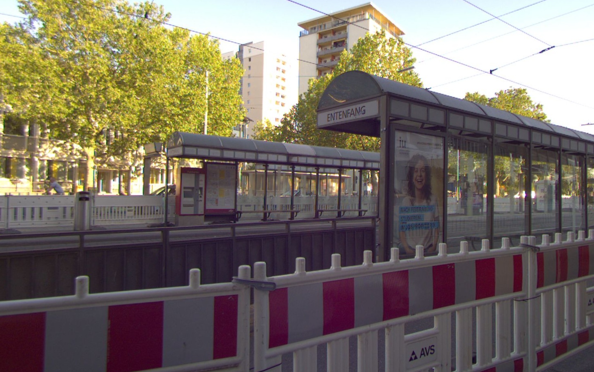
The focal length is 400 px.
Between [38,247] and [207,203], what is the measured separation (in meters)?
5.94

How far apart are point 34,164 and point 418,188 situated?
4037 centimetres

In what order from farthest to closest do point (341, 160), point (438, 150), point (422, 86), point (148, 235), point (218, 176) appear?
1. point (341, 160)
2. point (218, 176)
3. point (148, 235)
4. point (422, 86)
5. point (438, 150)

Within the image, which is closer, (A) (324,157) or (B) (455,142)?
(B) (455,142)

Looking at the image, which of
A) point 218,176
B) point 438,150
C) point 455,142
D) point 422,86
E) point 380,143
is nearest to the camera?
point 380,143

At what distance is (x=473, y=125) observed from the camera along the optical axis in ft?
22.3

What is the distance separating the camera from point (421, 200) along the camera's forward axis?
602cm

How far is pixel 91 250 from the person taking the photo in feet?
29.4

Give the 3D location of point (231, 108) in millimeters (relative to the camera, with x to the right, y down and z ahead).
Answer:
(-6267, -7225, 38690)

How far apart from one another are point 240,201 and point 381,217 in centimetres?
1081

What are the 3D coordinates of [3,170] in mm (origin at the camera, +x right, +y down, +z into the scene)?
(-25409, -1255, 35494)

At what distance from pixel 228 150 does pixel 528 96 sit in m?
69.2

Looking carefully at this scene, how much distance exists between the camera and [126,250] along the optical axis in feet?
29.8

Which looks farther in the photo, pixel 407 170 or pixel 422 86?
pixel 422 86

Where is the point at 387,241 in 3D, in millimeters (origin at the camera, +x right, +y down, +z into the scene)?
(1280, 739, 5614)

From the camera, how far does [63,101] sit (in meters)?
32.4

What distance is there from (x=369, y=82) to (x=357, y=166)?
1352 cm

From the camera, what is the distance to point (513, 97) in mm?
64880

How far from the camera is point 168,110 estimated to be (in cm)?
3251

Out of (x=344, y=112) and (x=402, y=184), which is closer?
(x=402, y=184)

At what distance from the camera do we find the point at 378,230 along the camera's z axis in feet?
18.4

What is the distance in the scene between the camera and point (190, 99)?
32.4m

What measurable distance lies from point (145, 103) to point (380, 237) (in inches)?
1312
